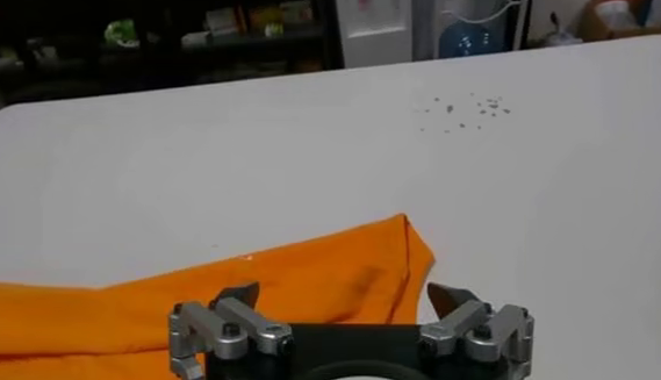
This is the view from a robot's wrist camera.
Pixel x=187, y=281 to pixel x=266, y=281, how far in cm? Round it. 8 cm.
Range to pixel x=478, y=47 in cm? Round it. 163 cm.
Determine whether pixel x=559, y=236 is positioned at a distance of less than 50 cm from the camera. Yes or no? Yes.
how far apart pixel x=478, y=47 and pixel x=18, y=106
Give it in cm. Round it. 159 cm.
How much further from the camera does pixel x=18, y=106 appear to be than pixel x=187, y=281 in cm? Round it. 40 cm.
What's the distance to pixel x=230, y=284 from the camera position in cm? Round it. 35 cm.
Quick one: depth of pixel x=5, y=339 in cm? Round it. 34 cm.
